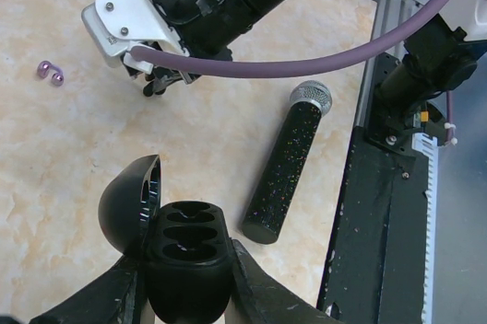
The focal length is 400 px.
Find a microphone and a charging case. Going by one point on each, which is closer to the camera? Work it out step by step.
Microphone: pixel (282, 171), depth ~ 42.8 cm
Charging case: pixel (189, 299), depth ~ 10.0 cm
Compare the depths: 10.0 < 42.8
Closer to the camera: charging case
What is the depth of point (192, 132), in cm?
46.1
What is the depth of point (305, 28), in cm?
61.6
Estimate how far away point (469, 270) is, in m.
0.48
